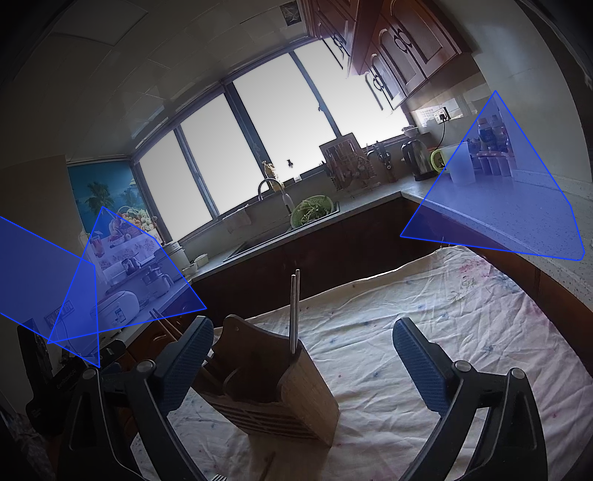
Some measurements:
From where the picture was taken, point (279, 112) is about 169 centimeters away.
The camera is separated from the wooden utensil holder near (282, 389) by 18 centimeters.
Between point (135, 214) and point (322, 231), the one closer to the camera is point (322, 231).
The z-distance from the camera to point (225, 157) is 189 centimeters.
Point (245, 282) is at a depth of 139 centimeters.
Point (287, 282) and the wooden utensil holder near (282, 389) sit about 118 centimeters from each other.
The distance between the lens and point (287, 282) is 135 centimeters.
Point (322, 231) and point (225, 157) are 130 centimeters apart.
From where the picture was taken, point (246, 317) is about 149 centimeters away.
